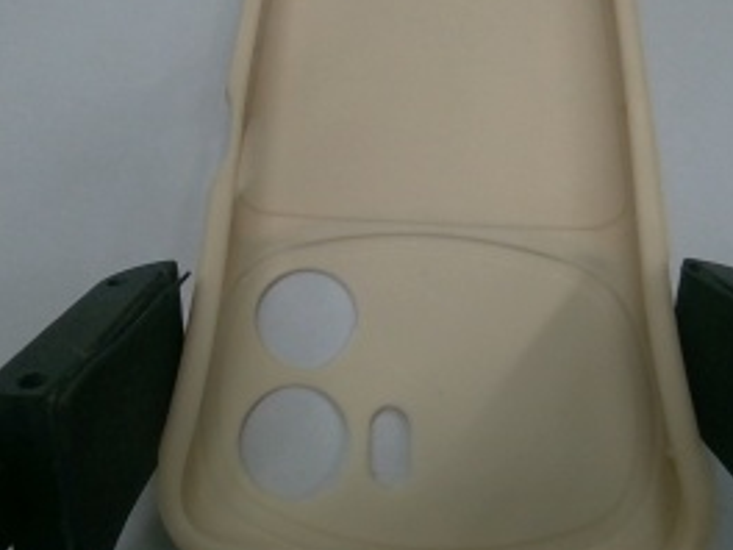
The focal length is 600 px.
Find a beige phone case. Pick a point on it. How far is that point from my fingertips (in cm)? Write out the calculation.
Where the fingertips would meet: at (412, 298), depth ≈ 11.4 cm
Beige phone case: at (440, 204), depth ≈ 10.4 cm
Forward = object depth - fingertip depth = 10.4 - 11.4 = -1.0 cm
Right of the fingertips ≈ 0.4 cm
Down from the fingertips ≈ -1.7 cm
Distance = √(forward² + right² + down²) = √((-1.0)² + 0.4² + (-1.7)²) = 2.0 cm
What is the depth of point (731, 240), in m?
0.113
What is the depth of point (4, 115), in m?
0.127
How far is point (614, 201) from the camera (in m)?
0.104
